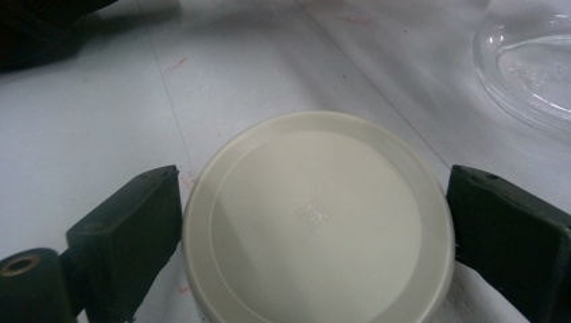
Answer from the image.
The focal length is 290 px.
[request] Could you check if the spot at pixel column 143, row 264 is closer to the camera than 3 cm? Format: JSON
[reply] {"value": false}
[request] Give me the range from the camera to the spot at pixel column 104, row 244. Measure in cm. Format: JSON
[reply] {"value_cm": 5.8}
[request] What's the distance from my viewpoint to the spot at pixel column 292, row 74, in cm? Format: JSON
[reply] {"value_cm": 14.8}
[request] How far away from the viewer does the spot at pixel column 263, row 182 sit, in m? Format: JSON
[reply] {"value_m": 0.096}
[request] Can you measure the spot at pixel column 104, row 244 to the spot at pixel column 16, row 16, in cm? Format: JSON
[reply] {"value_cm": 16.0}
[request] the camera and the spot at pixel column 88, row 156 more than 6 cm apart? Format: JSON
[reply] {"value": true}
